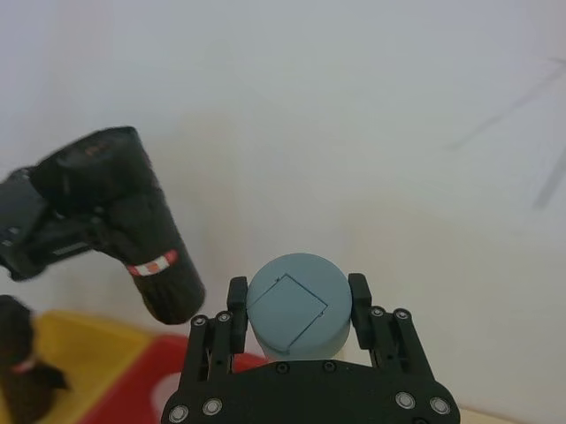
For this image, determine the depth of the spot at [310, 246]. I need it in inches. Answer: I'd say 13.9 in.
Out of the spot at [483, 241] and the spot at [528, 82], which is closer in? Answer: I'd say the spot at [528, 82].
depth of the spot at [394, 225]
I need it in inches. Answer: I'd estimate 12.5 in.
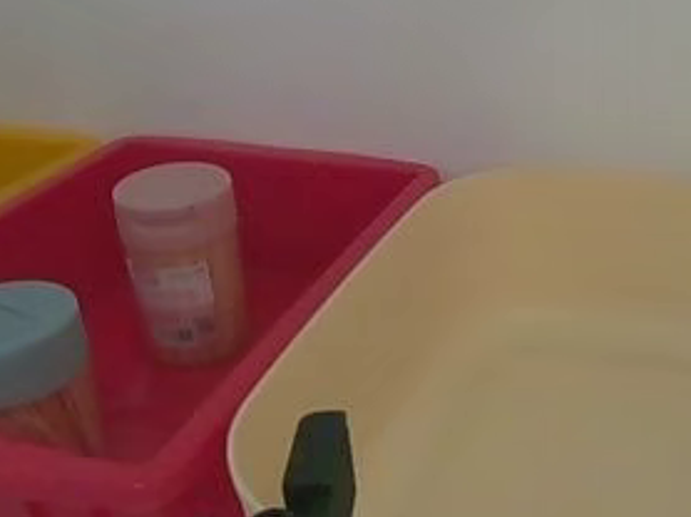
For this image, determine the depth of the spot at [567, 426]. I need it in inches. Answer: I'd say 15.7 in.
depth of the spot at [625, 80]
I need it in inches. Answer: I'd estimate 16.8 in.
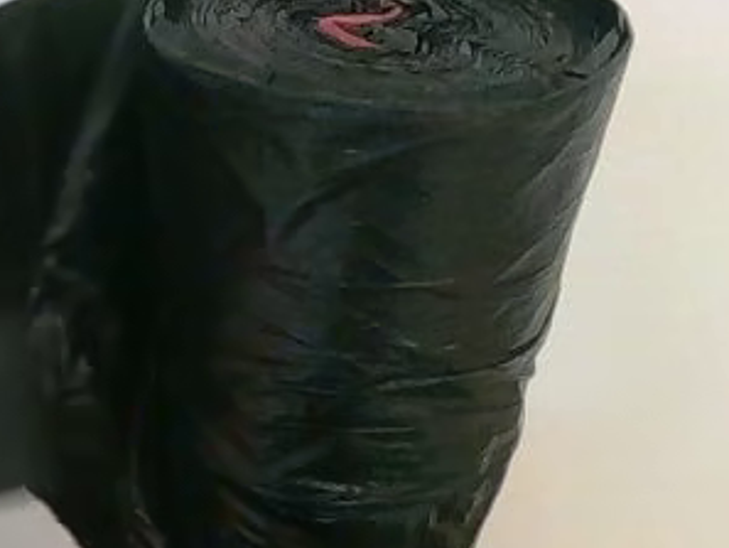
For this image, determine the depth of the spot at [288, 384]. I need it in inches. Answer: I'd say 3.4 in.
depth of the spot at [681, 350]
I need it in inches. Answer: I'd estimate 9.7 in.
